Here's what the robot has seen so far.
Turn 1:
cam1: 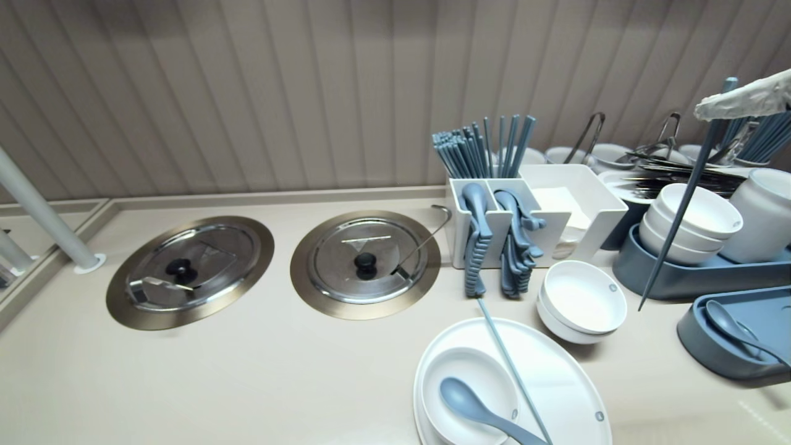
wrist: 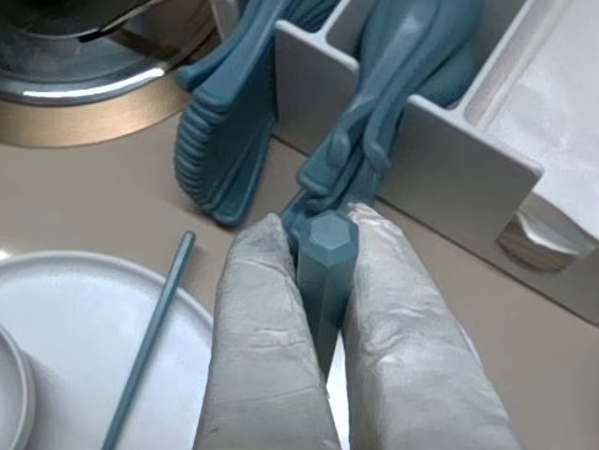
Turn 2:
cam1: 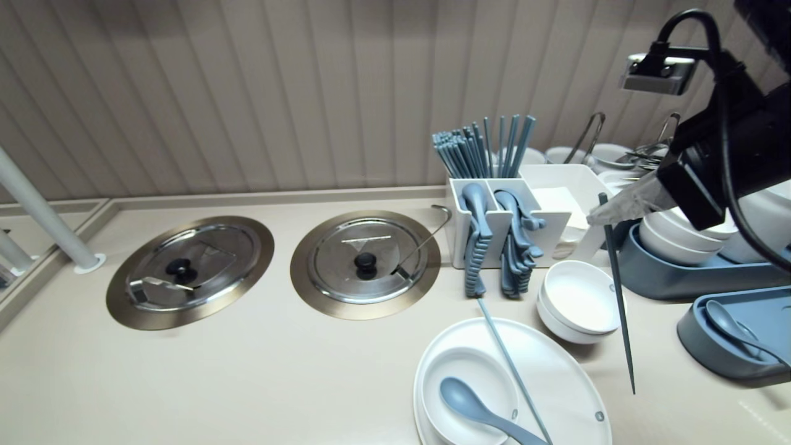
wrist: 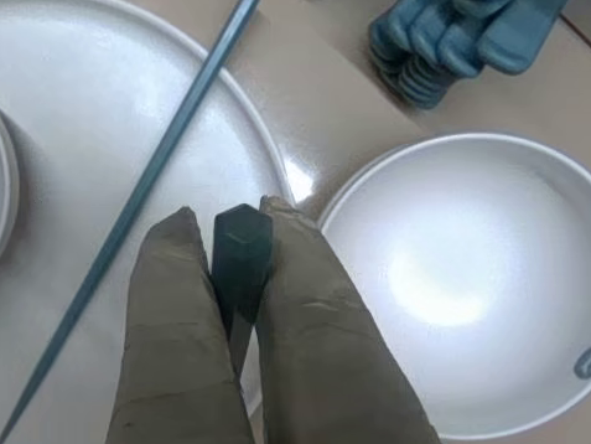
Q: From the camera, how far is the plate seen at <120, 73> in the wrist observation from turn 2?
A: Approx. 360mm
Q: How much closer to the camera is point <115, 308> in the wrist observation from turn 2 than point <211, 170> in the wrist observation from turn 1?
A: 73mm
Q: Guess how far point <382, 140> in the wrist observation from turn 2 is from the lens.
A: Approx. 374mm
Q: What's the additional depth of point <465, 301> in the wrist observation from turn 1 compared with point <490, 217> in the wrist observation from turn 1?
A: Approx. 64mm
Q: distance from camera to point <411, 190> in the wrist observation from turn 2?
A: Approx. 338mm
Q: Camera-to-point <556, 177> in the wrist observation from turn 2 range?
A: Approx. 316mm
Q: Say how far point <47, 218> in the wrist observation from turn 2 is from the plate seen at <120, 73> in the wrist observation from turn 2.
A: Approx. 75mm
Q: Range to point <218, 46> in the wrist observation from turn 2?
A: Approx. 351mm
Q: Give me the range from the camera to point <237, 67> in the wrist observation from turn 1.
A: Approx. 375mm
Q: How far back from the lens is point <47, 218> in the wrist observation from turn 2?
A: Approx. 361mm
